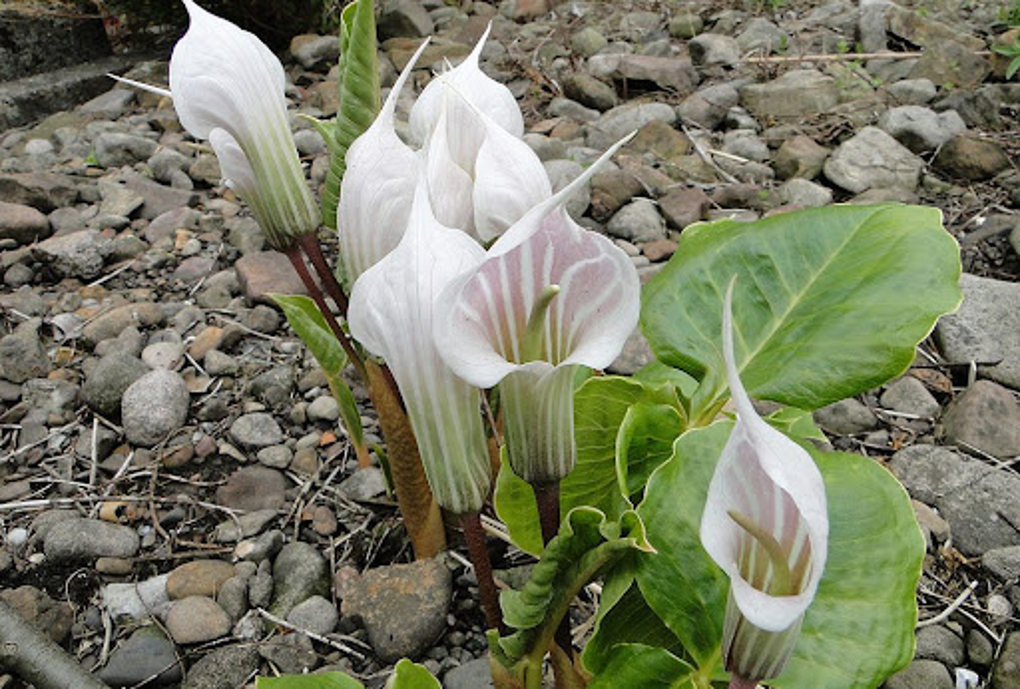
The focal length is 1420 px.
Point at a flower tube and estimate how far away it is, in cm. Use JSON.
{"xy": [538, 325], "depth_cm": 40.9}
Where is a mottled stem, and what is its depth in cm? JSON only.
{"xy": [548, 534], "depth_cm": 46.8}
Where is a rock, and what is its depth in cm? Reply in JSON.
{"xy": [401, 606], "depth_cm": 58.6}
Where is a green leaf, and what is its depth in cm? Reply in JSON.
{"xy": [805, 301], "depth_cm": 51.0}
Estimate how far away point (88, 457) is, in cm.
70.4
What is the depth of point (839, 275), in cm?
50.5
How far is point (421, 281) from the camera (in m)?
0.402
